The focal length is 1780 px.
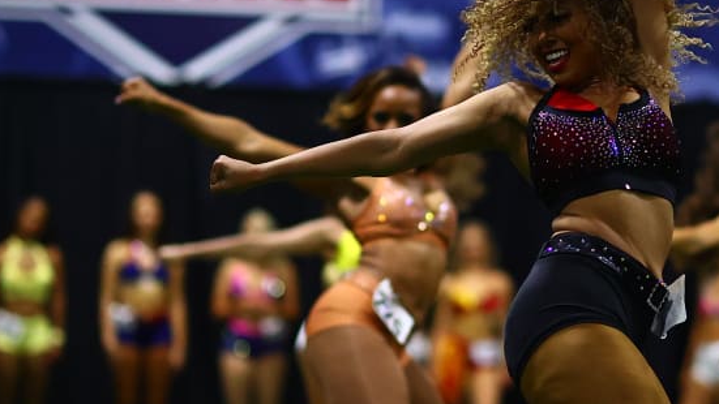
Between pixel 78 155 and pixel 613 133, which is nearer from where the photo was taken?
pixel 613 133

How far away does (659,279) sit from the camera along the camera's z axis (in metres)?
3.07

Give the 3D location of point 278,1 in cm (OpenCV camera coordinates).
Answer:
(-59, -148, 1326)

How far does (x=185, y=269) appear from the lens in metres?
11.7

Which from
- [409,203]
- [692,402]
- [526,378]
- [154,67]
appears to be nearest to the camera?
[526,378]

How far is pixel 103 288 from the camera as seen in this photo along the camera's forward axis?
1091 cm

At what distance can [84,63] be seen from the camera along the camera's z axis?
13.2 metres

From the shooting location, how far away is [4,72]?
13.2 meters

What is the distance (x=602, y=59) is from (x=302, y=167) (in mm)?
568

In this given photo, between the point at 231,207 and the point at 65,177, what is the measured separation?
1101 millimetres

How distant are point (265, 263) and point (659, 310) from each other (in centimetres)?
804

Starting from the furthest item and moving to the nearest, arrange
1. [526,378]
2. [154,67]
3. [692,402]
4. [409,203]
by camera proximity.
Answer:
[154,67]
[692,402]
[409,203]
[526,378]

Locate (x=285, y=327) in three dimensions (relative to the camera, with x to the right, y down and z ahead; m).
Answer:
(-0.45, 0.77, 11.06)

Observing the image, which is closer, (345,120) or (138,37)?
(345,120)

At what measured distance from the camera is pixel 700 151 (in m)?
11.6

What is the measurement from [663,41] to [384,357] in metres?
1.85

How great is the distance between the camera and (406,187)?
5.22m

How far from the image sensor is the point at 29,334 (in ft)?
35.3

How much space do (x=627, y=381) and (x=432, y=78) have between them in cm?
1029

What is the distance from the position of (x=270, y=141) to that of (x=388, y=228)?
28.4 inches

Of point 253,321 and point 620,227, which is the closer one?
point 620,227

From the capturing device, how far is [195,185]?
1192 centimetres

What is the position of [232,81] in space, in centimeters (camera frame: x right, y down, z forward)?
(-92, -88, 1318)
